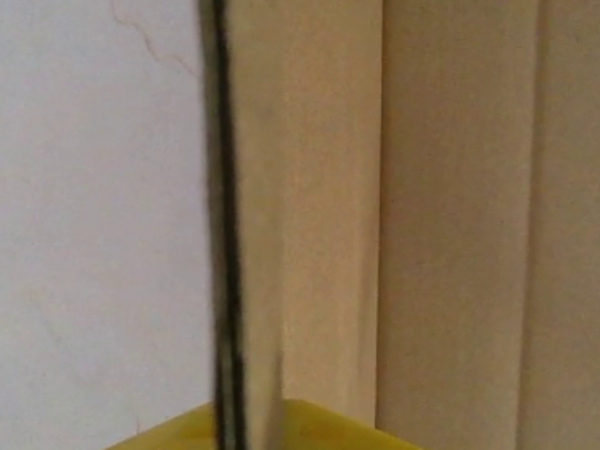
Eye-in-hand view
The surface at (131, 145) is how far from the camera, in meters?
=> roughly 0.242 meters
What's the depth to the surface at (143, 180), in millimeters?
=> roughly 243 millimeters
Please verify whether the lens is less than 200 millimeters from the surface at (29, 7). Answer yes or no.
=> no
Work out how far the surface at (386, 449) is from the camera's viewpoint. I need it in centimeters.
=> roughly 7.6 centimeters
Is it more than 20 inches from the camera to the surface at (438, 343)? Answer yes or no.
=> no
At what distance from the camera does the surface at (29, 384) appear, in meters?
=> roughly 0.270 meters
